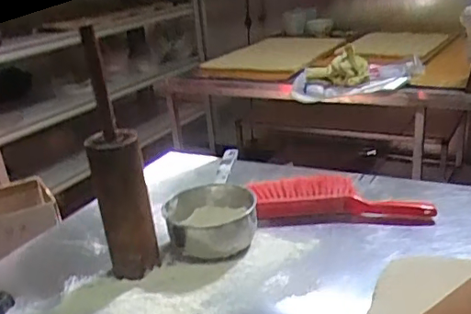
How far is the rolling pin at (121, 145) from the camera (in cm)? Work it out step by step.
Edges: (85, 26), (141, 277)
Actual size ≈ 40.9 cm
Apparent size = √((141 - 85)² + (277 - 26)²) = 257 px
Focal length ≈ 530 px
Depth = focal length × actual size / apparent size = 530 × 40.9 / 257 = 84.3 cm
